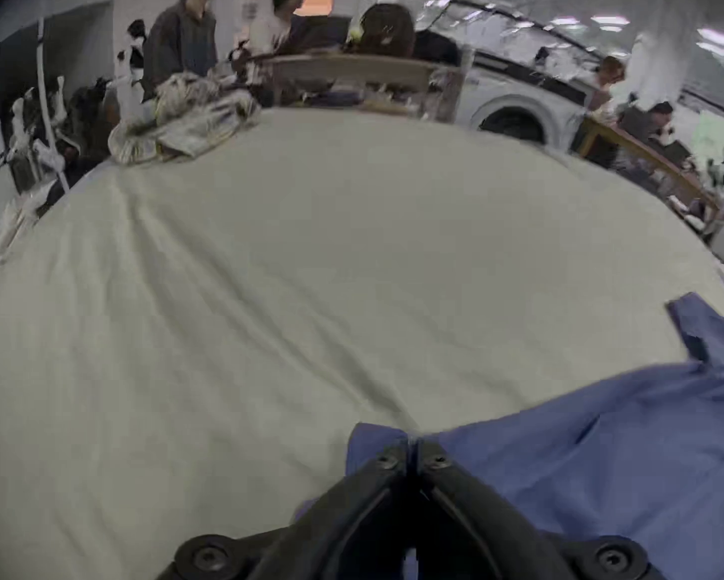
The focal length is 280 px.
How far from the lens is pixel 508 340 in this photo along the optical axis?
0.20 meters

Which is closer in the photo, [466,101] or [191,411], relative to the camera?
[191,411]

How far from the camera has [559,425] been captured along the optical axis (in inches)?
5.29

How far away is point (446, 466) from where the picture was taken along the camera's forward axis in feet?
0.26

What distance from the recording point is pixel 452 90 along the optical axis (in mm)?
1047

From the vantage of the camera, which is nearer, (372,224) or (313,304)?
(313,304)

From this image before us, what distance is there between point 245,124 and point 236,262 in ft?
1.60

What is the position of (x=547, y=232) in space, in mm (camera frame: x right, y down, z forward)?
(242, -83, 322)

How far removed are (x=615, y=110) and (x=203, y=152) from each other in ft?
7.28

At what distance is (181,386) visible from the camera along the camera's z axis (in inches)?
6.38

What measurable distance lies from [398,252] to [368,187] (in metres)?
0.14

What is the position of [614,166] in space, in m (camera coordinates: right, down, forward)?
(1.875, -1.038, 1.480)

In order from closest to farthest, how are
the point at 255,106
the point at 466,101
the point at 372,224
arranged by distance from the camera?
the point at 372,224 < the point at 255,106 < the point at 466,101

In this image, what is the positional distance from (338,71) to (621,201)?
1178 millimetres

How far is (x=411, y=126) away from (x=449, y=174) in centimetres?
32.1

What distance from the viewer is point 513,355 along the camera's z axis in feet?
0.62

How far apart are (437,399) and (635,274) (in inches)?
14.83

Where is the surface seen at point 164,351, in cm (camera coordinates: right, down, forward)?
(-14.8, 4.1, 17.9)

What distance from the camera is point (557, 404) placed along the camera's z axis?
149 millimetres

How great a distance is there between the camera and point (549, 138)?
1022 mm

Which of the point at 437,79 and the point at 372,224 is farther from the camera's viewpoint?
the point at 437,79

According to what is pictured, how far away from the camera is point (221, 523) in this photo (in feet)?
0.36

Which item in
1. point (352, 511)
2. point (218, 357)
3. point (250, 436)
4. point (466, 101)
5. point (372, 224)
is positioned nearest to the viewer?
point (352, 511)
